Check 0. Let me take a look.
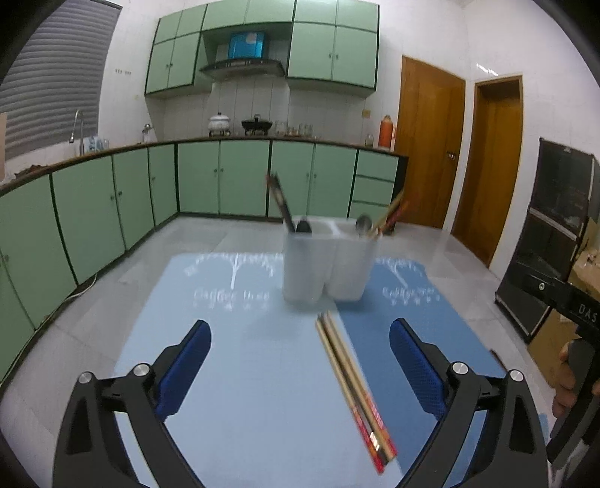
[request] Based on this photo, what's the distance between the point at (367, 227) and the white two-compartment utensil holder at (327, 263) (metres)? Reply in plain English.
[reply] Around 0.10 m, point to point.
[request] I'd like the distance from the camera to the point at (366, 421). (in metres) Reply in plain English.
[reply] 0.19 m or so.
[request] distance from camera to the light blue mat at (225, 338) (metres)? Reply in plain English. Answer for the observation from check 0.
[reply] Around 0.29 m.
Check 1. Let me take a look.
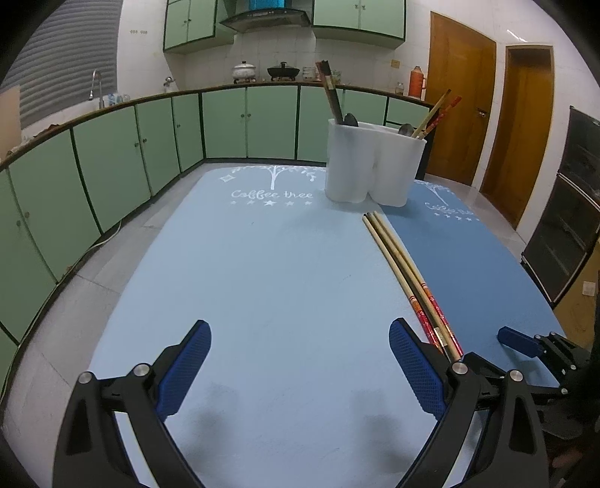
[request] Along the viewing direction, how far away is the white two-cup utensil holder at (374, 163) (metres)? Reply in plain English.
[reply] Somewhere near 0.31 m.
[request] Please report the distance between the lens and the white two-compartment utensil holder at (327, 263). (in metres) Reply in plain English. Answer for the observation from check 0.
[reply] I'd say 0.35 m.
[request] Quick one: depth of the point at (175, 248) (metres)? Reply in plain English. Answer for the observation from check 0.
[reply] Depth: 1.53 m.
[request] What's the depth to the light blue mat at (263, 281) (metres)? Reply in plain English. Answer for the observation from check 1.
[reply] Maybe 0.22 m.
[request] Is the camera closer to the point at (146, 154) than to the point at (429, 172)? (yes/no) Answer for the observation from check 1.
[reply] yes
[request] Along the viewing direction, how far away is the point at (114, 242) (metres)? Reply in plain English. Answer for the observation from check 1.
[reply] Roughly 1.05 m from the viewpoint.
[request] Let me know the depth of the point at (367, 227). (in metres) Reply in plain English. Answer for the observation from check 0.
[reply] The depth is 0.38 m.
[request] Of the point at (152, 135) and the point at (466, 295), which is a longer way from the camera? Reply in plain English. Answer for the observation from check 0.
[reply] The point at (152, 135) is farther.
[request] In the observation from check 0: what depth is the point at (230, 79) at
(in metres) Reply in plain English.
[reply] Roughly 1.88 m.
